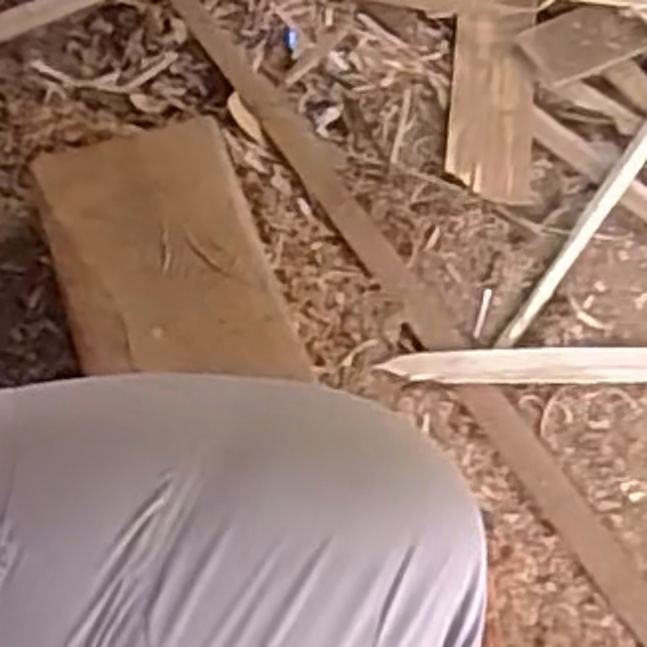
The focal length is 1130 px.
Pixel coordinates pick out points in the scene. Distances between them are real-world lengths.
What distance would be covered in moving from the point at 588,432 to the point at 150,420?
34.2cm

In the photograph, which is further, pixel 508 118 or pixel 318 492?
pixel 508 118

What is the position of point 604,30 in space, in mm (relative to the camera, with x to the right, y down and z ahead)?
(209, -218, 814)

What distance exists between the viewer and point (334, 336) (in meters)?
0.710

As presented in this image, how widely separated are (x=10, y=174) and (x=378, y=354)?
0.926 ft

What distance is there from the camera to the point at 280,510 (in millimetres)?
408

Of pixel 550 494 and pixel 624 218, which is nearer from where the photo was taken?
pixel 550 494

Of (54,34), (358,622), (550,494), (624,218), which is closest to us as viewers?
(358,622)

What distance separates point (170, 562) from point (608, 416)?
1.228 feet

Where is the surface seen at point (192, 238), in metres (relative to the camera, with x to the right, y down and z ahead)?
(-0.077, -0.051, 0.686)

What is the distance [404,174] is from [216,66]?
0.162m

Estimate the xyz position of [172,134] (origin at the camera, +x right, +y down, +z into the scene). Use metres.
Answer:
(-0.095, -0.121, 0.726)

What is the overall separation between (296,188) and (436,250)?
0.339 ft

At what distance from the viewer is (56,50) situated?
2.732ft

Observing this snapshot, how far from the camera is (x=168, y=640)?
0.380 metres

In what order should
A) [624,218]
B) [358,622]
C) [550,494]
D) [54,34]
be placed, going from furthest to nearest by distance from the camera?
[54,34]
[624,218]
[550,494]
[358,622]

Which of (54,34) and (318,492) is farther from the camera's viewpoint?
(54,34)

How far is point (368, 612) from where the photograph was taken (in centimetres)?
40.7

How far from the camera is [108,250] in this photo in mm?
683

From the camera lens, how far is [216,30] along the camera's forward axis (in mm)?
835

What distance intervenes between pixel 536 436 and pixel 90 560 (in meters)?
0.362

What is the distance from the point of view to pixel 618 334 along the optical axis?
715 mm

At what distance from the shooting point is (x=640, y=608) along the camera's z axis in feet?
2.082
